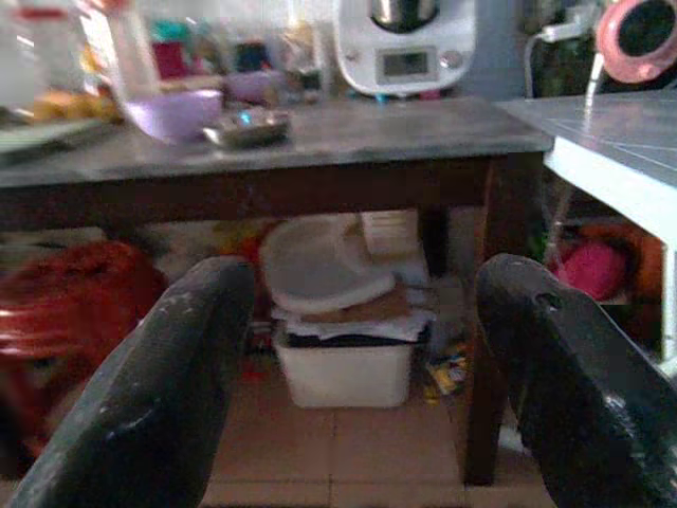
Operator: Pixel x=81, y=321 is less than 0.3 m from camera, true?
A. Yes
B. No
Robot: B
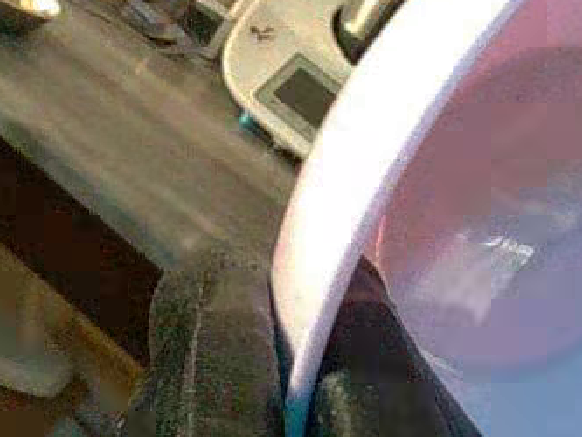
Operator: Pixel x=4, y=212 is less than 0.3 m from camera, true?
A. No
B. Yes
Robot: A
